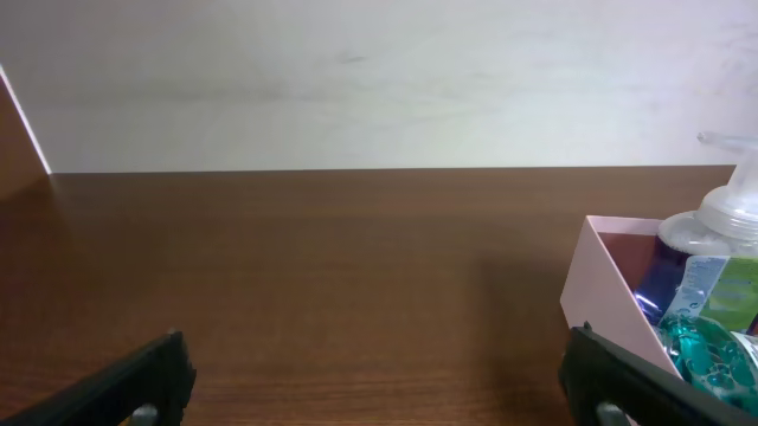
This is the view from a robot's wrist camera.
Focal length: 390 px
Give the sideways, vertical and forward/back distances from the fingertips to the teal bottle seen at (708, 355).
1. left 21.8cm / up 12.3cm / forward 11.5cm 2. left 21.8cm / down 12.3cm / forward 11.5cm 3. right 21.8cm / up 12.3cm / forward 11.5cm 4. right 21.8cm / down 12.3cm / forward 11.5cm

4

